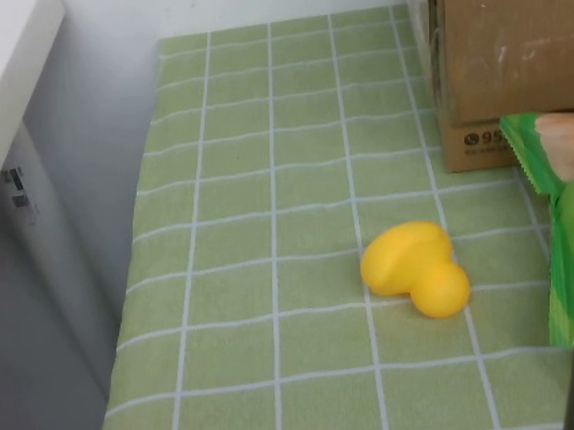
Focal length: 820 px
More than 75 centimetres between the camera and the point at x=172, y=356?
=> nope
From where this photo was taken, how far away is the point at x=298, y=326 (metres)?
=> 0.427 metres, roughly.
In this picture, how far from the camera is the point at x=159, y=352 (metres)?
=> Its depth is about 0.424 metres.
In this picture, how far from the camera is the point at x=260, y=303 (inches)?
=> It's 17.4 inches away.
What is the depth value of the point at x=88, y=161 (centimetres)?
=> The depth is 77.0 centimetres.
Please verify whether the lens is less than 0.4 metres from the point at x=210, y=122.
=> nope
